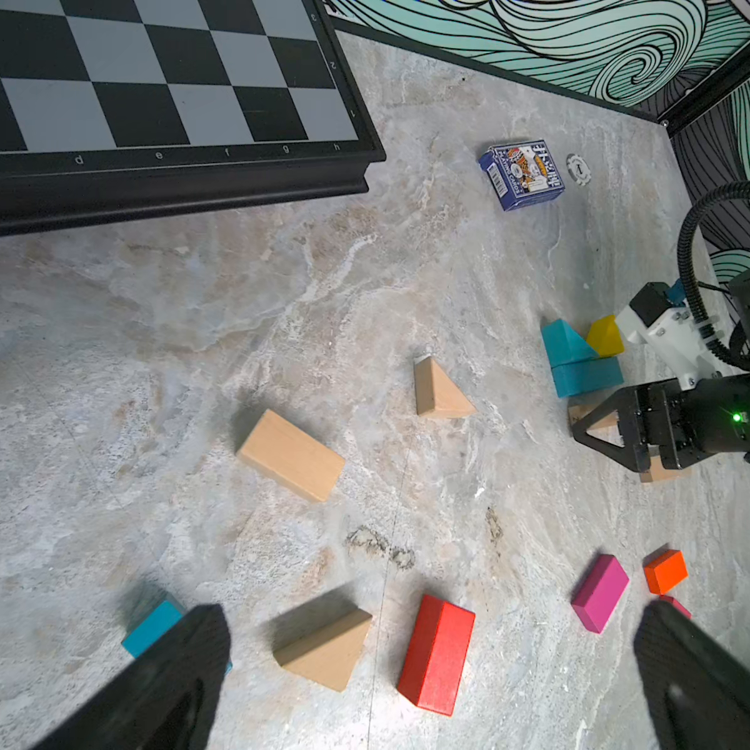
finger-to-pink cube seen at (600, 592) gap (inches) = 13.3
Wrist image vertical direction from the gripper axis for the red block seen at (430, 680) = down
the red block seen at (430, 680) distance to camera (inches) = 10.5
